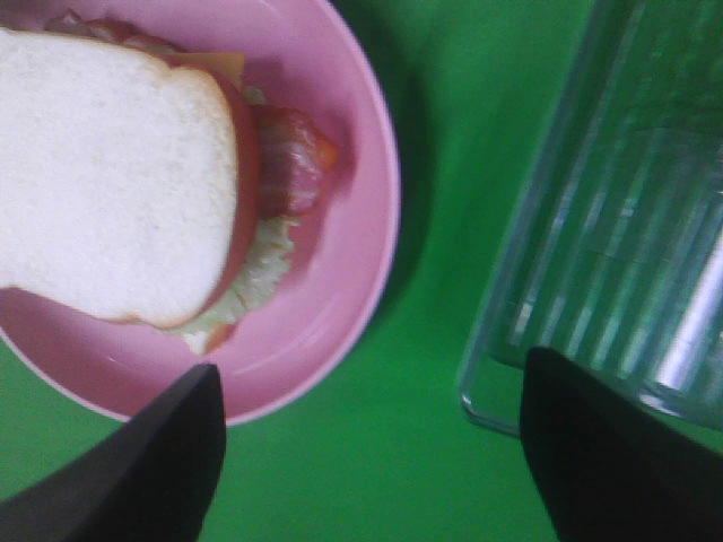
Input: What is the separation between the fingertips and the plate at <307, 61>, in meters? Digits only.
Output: 0.156
